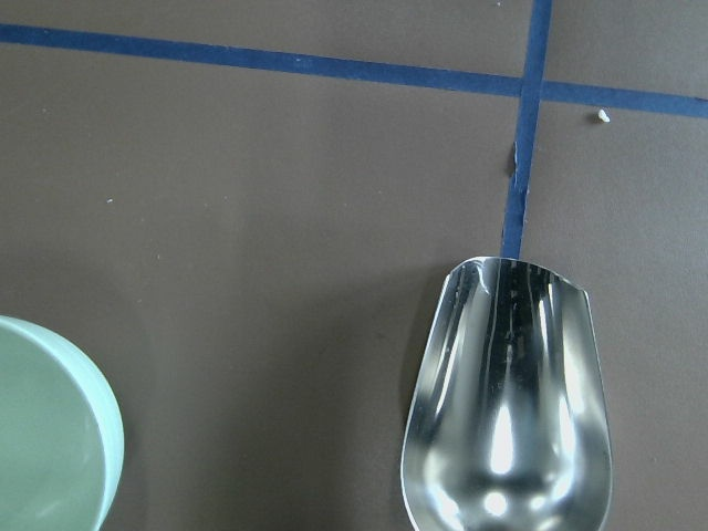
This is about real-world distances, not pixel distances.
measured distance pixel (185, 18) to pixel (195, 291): 15 centimetres.
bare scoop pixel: (509, 408)
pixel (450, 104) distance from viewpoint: 27 centimetres.
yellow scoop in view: No.
